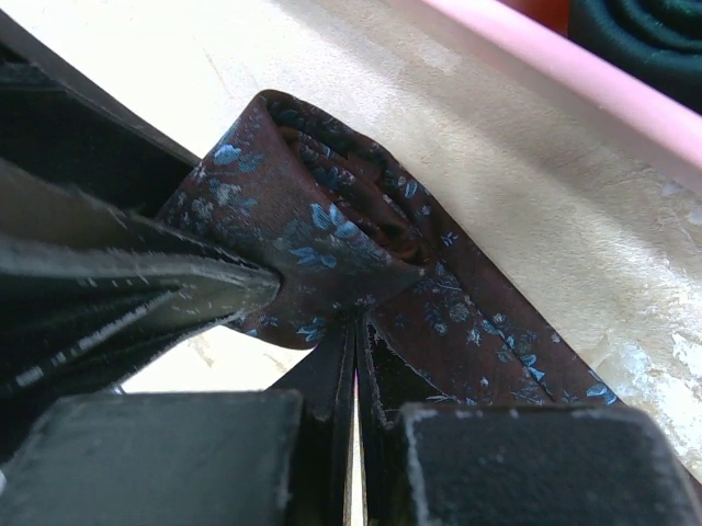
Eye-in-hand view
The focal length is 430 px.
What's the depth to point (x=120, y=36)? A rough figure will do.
Around 9in.

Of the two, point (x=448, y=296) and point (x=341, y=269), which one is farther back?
Point (x=448, y=296).

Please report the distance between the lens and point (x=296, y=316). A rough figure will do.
Around 5in.

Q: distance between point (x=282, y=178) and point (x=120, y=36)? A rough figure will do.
Around 8in.

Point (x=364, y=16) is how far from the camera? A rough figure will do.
Around 6in.

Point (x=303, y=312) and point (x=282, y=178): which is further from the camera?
Point (x=303, y=312).

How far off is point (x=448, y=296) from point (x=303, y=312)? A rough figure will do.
Around 2in.

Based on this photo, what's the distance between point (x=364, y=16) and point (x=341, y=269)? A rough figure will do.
Around 4in.

